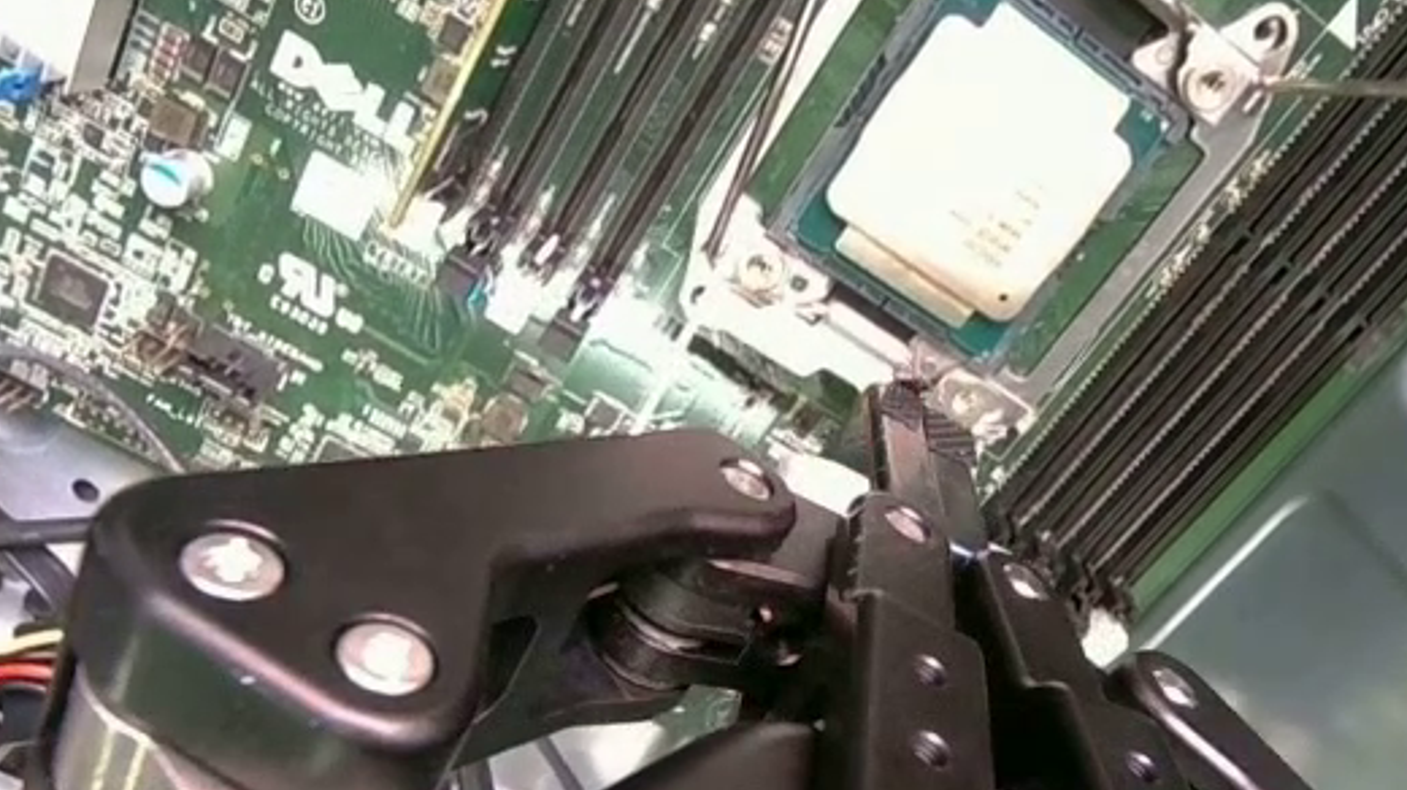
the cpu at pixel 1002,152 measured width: 0.042m
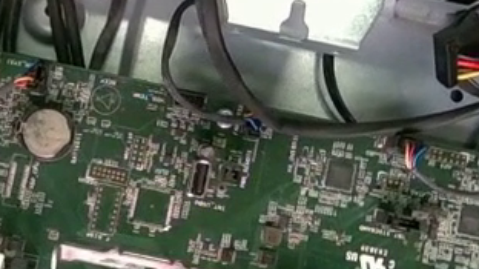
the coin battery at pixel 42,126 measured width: 0.021m
